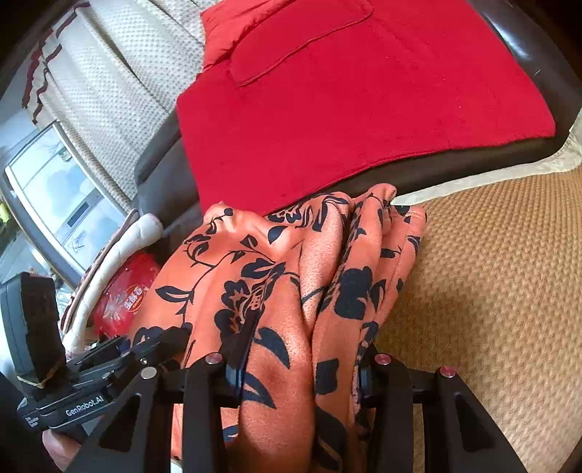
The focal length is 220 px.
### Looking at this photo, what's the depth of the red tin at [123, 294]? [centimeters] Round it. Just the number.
52

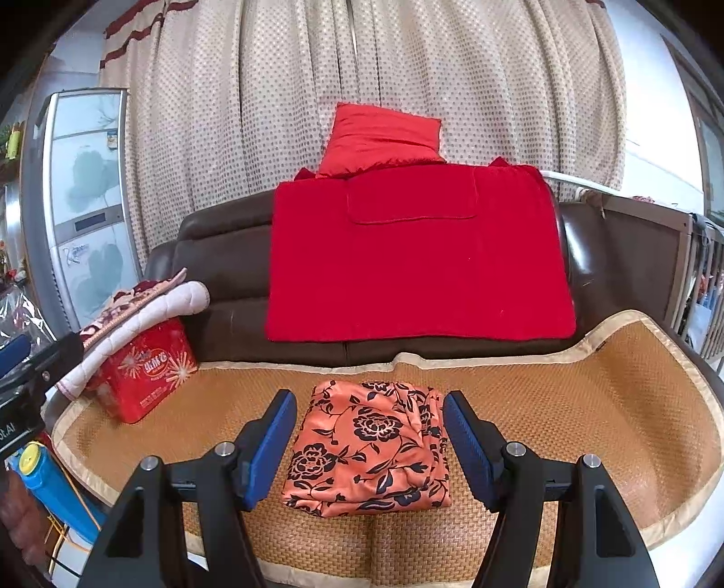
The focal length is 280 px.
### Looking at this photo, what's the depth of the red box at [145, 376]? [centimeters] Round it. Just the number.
53

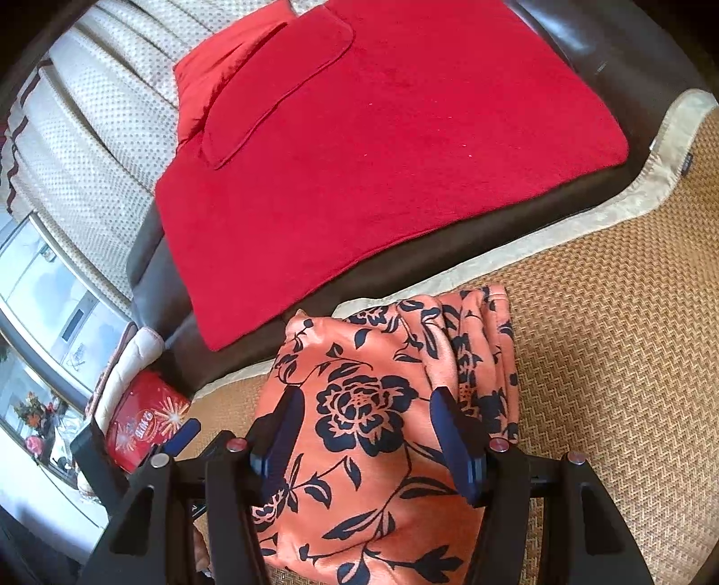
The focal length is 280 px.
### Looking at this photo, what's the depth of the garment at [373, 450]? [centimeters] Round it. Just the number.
16

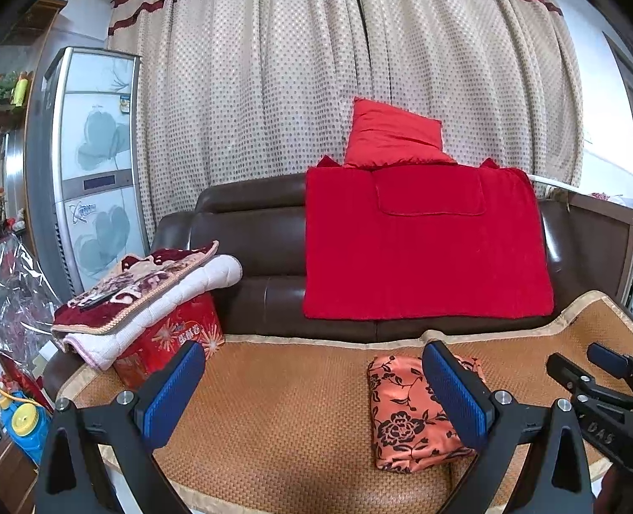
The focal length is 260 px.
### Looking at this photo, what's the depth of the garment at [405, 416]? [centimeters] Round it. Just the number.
35

